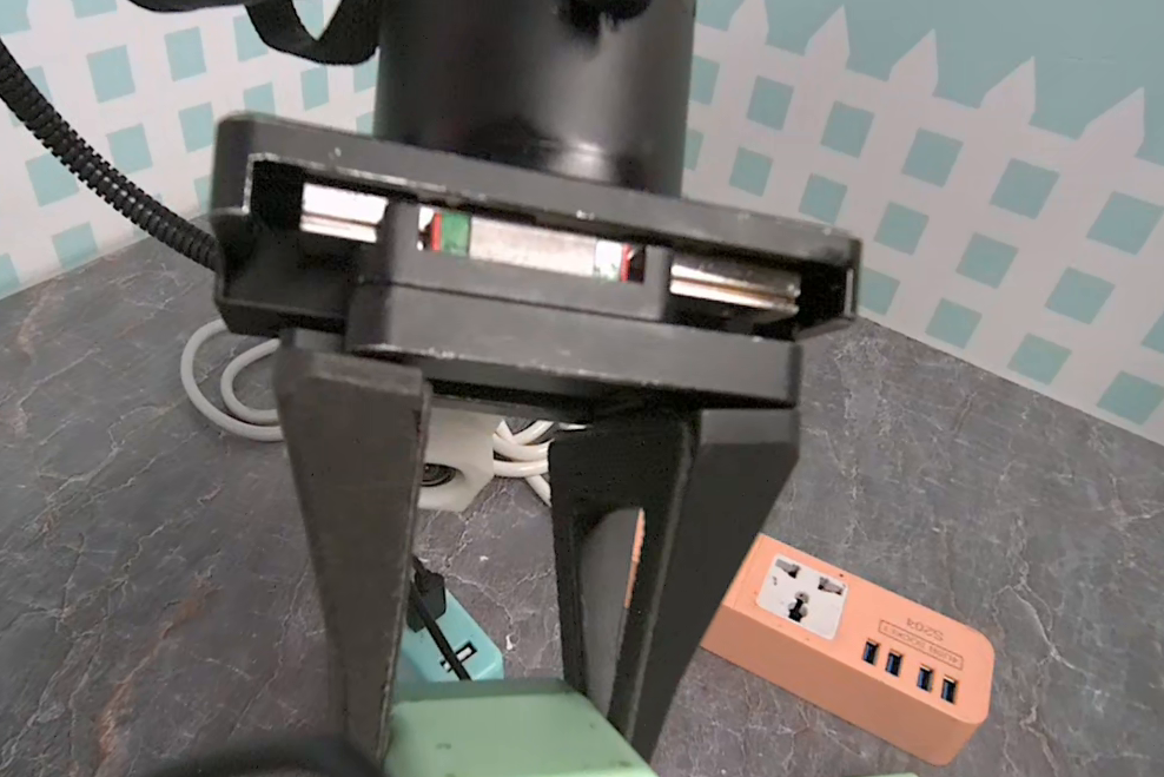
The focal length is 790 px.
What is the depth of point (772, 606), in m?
0.339
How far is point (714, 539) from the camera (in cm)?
12.8
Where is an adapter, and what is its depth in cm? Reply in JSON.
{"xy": [879, 659], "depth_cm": 32.4}
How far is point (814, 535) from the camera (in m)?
0.413
